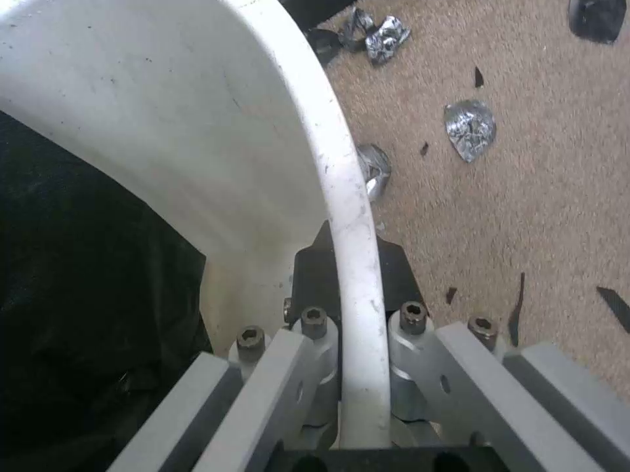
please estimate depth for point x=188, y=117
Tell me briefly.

Somewhere near 0.176 m.

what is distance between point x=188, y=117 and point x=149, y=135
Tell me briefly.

roughly 0.035 m

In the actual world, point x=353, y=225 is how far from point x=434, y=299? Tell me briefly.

Looks like 0.258 m.

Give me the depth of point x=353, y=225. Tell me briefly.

Point x=353, y=225 sits about 0.097 m away.

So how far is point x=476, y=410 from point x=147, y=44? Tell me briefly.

roughly 0.174 m

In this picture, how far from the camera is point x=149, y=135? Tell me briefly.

It's roughly 0.192 m from the lens.

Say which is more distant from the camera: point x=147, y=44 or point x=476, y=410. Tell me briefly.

Point x=147, y=44 is farther.

